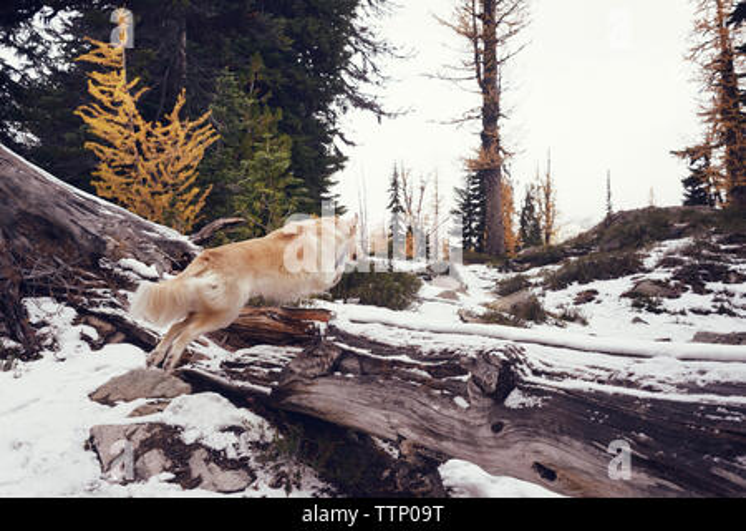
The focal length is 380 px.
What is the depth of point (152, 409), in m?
3.023
